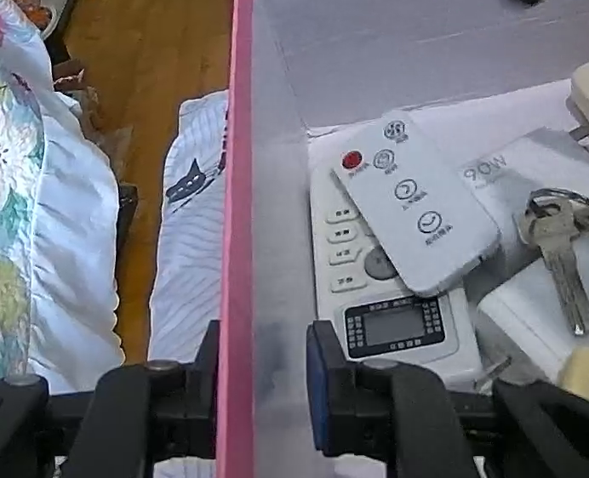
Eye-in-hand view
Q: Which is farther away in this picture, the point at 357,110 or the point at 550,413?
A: point at 357,110
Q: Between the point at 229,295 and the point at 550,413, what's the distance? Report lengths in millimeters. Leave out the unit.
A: 65
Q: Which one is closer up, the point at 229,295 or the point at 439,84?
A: point at 229,295
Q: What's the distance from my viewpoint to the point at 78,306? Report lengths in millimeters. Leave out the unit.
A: 973
